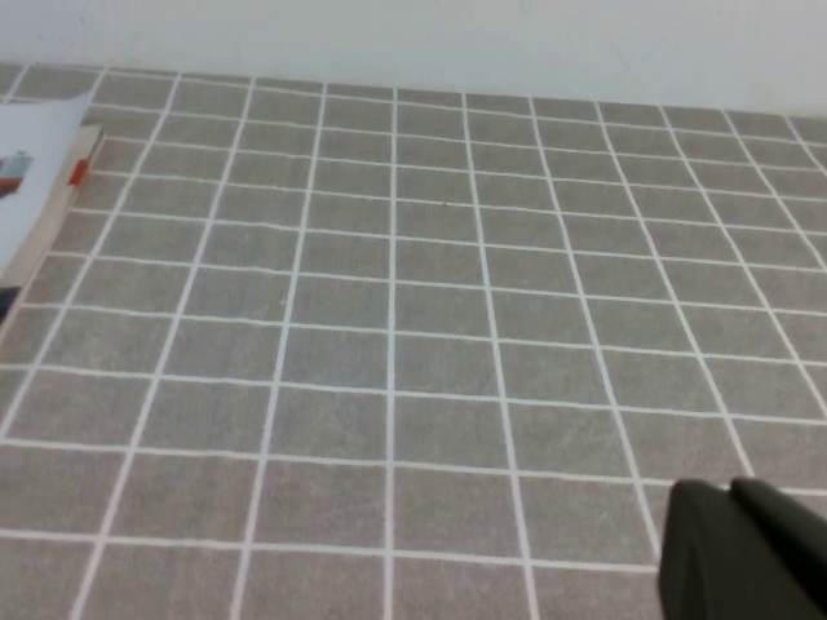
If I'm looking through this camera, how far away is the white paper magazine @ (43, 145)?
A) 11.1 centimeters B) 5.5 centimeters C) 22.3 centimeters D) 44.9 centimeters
D) 44.9 centimeters
